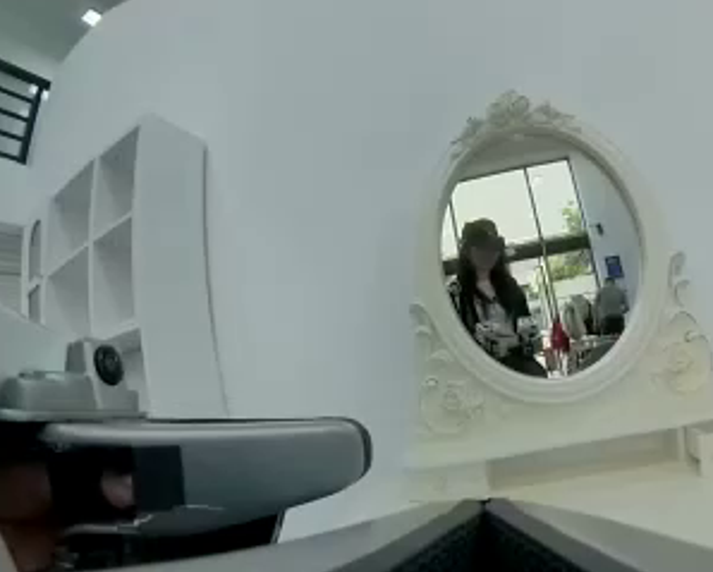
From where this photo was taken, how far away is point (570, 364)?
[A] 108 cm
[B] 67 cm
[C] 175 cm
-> [B]
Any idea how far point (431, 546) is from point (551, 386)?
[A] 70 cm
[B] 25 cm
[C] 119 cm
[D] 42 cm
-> [A]
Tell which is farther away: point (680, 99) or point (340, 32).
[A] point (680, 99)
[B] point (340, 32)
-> [B]
